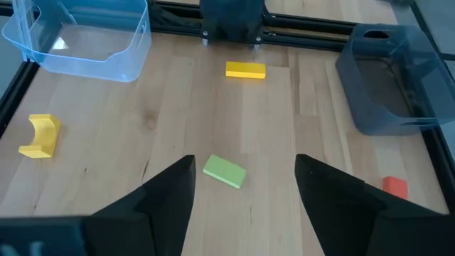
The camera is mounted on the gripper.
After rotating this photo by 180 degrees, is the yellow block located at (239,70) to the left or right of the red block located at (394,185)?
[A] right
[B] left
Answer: [A]
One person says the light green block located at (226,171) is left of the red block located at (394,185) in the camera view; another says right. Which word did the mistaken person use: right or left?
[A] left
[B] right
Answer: [B]
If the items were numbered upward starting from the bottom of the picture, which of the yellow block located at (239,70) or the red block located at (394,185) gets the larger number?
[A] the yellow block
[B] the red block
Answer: [A]
